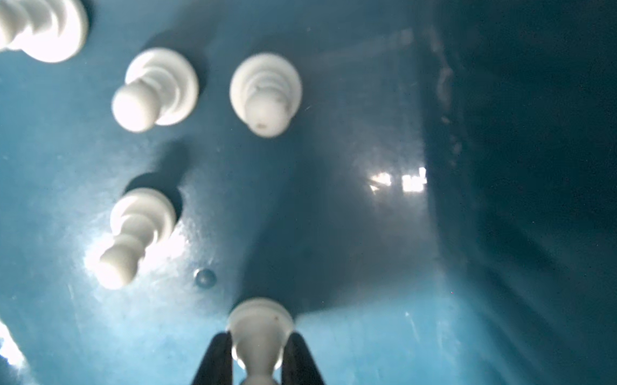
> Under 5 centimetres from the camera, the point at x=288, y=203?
nope
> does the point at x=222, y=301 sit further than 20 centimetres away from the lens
nope
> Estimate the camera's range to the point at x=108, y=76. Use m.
0.075 metres
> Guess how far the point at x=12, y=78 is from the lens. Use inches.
2.8 inches
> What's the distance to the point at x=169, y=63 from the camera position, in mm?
72 millimetres
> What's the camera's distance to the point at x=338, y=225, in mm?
98 millimetres
